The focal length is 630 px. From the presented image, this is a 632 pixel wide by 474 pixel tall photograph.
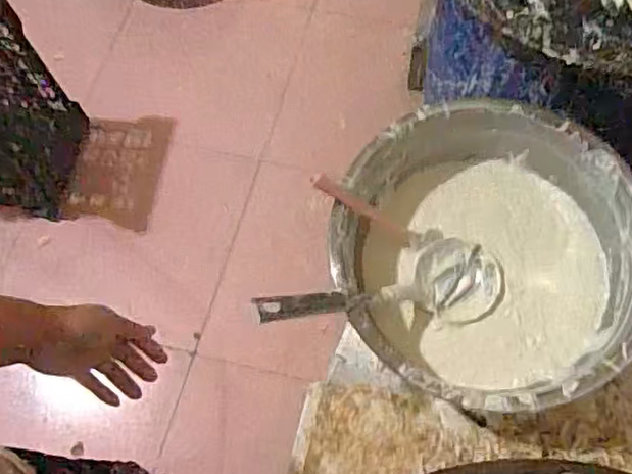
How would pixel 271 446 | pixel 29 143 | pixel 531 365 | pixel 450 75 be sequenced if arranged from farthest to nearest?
pixel 29 143 → pixel 271 446 → pixel 450 75 → pixel 531 365

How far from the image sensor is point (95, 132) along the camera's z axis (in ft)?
5.50

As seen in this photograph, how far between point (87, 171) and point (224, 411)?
2.315ft

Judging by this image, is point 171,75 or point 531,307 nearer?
point 531,307

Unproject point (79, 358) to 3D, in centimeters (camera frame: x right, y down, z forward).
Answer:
(-22.7, 11.6, 62.8)

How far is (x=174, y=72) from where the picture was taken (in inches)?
74.75

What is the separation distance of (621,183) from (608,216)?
0.166 ft

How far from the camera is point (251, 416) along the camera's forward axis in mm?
1427

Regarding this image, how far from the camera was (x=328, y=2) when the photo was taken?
1.75 m

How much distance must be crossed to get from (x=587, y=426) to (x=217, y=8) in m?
1.58

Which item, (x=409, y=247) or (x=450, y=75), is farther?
(x=450, y=75)

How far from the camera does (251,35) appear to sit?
1866 mm

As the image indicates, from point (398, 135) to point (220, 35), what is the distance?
3.997 feet

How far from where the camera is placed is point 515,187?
0.87m

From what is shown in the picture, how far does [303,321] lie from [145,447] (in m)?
0.43

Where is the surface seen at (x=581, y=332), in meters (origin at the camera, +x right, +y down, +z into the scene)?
(0.338, 0.122, 0.785)

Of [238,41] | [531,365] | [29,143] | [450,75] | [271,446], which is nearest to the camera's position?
[531,365]

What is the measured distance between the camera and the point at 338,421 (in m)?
0.79

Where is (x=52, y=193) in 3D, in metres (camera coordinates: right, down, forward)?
(-0.659, -0.109, 1.646)

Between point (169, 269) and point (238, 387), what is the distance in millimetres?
340

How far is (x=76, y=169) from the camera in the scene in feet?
5.45

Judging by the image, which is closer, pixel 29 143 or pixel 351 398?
pixel 351 398

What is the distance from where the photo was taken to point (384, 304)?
2.518 ft
